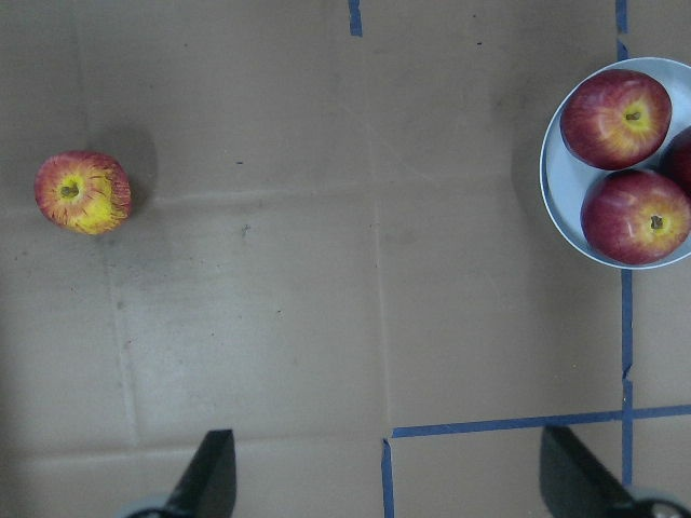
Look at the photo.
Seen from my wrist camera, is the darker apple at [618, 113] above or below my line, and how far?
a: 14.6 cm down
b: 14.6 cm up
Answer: b
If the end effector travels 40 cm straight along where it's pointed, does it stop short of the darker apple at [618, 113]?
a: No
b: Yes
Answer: a
